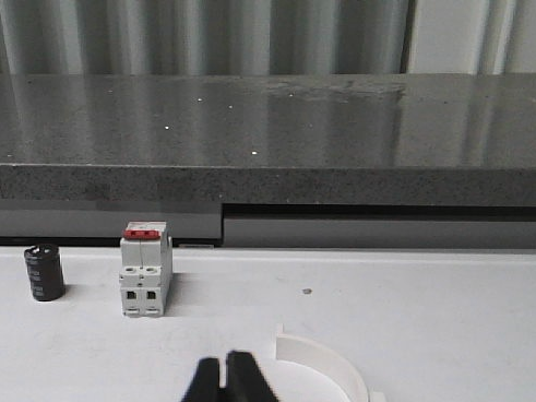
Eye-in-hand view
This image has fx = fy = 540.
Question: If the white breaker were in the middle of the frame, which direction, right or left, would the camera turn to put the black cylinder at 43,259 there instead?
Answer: Left.

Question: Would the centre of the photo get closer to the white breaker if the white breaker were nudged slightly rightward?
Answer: Yes.

